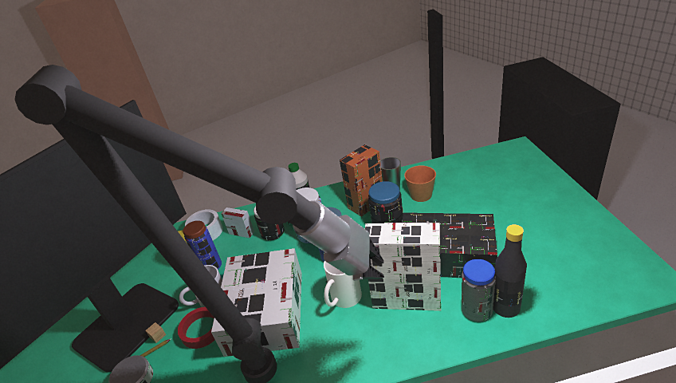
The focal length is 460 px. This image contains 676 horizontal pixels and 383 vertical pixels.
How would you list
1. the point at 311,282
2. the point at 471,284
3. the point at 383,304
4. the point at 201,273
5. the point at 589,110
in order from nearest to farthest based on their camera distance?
the point at 201,273 → the point at 471,284 → the point at 383,304 → the point at 311,282 → the point at 589,110

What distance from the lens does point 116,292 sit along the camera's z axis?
3.601 ft

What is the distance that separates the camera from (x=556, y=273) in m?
1.07

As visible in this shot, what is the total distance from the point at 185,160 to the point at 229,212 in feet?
2.38

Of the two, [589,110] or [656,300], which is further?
[589,110]

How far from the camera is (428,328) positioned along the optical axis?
1.00 metres

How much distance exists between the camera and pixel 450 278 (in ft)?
3.63

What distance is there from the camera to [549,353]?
5.800 feet

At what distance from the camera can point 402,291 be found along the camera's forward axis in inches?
39.94

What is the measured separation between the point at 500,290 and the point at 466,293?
7.0cm

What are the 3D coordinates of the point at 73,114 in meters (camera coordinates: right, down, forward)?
(-0.329, -0.096, 0.571)

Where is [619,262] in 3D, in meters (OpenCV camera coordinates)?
(0.655, 0.166, 1.067)

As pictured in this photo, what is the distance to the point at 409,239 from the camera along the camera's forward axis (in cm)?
93.0

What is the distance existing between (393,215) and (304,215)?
56.9 centimetres

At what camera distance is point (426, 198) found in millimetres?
1335

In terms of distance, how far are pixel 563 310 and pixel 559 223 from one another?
0.925 feet

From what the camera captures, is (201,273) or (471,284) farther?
(471,284)

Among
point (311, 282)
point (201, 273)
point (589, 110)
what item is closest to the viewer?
point (201, 273)

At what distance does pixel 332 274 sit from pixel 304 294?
0.15 m

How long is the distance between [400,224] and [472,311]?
24.2 cm

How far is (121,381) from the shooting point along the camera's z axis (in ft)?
3.19

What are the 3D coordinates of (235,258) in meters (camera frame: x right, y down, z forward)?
(-0.253, 0.165, 1.136)

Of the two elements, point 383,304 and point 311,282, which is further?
point 311,282
